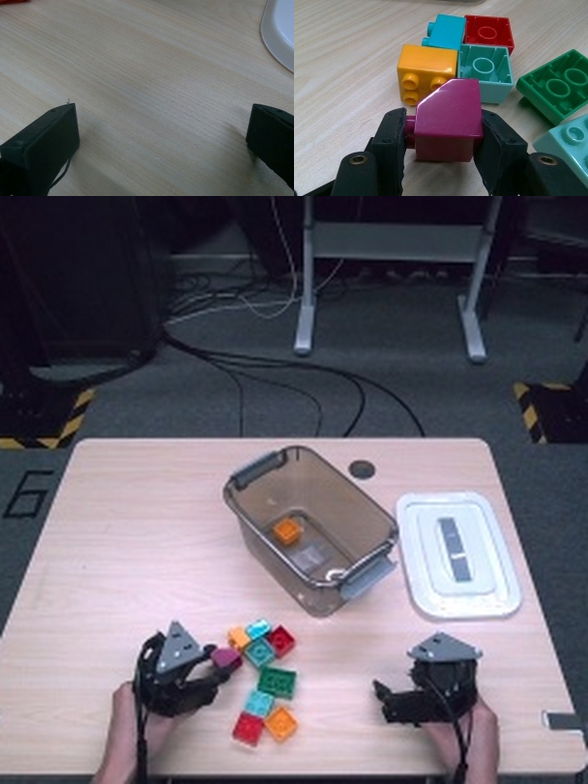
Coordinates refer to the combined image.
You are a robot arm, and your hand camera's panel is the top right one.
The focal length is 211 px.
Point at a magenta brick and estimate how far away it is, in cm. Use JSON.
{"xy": [447, 122], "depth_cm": 8.7}
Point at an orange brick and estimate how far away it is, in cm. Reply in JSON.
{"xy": [425, 71], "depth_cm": 11.3}
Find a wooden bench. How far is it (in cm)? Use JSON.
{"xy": [305, 63], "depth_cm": 15.8}
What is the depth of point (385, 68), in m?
0.16
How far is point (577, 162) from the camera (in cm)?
9.9
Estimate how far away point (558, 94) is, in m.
0.12
